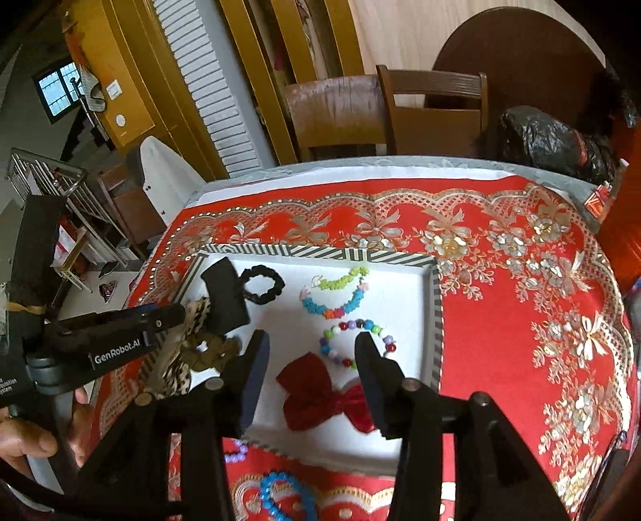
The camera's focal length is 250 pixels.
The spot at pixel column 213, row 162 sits 103.1 cm from the camera.
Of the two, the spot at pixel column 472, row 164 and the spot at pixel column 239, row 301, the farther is the spot at pixel column 472, row 164.
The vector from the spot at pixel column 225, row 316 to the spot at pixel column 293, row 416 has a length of 14.5 cm.
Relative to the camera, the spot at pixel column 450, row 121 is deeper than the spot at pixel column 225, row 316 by 32.1 cm.
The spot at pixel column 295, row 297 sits 30.2 cm from the camera.
